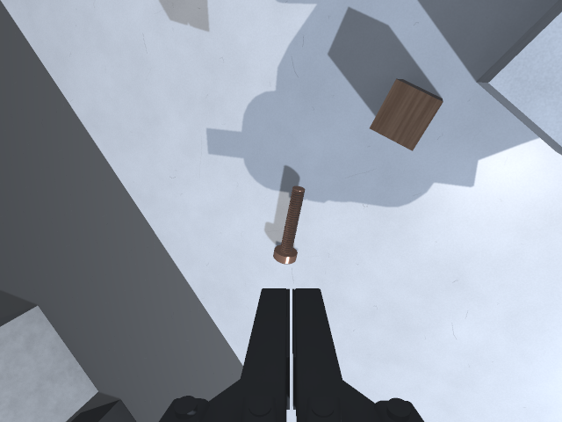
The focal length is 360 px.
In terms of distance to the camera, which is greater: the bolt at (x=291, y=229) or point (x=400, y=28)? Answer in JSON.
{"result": "bolt at (x=291, y=229)"}
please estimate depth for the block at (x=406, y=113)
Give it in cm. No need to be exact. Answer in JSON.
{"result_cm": 16}
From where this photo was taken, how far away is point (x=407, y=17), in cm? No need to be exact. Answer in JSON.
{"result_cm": 18}
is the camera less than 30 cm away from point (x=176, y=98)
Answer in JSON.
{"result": true}
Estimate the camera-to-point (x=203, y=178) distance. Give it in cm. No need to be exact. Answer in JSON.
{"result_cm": 25}
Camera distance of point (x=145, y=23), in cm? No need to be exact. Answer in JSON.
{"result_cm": 23}
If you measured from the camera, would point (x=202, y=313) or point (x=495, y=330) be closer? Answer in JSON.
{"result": "point (x=495, y=330)"}
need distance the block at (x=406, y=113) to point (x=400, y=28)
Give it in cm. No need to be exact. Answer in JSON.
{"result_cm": 5}
